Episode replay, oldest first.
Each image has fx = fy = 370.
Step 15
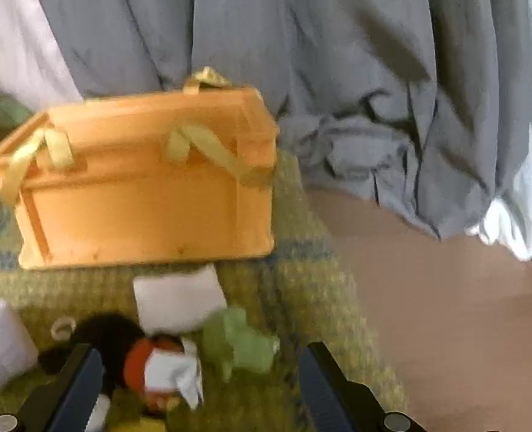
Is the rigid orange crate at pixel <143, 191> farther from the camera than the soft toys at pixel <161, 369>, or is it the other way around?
rigid orange crate
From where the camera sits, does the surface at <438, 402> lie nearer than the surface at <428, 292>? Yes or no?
Yes
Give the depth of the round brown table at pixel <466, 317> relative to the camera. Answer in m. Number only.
0.340
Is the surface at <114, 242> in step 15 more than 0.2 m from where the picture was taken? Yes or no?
Yes
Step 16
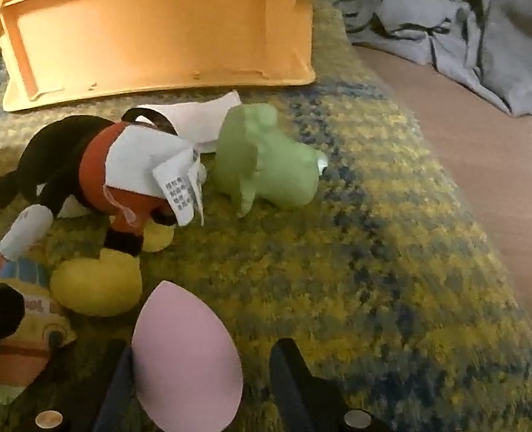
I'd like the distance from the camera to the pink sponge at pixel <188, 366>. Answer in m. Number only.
0.094
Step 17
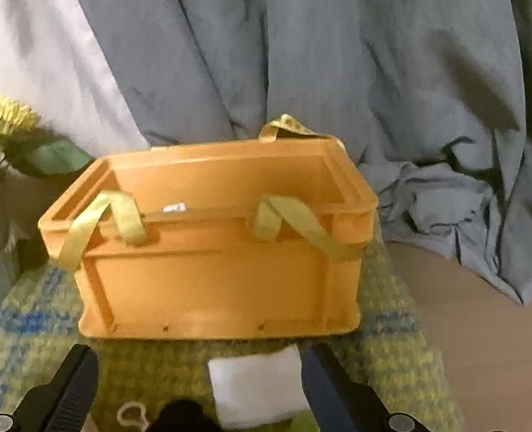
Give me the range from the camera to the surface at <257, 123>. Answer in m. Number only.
0.460
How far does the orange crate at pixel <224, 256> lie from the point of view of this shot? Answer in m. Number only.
0.303
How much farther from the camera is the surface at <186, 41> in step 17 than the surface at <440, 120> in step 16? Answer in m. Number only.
0.082
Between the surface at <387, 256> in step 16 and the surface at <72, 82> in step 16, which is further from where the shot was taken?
surface at <72, 82> in step 16
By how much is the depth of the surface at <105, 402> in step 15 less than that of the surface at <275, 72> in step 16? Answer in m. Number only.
0.099
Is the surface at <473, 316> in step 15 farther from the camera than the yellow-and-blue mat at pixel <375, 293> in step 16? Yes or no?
Yes
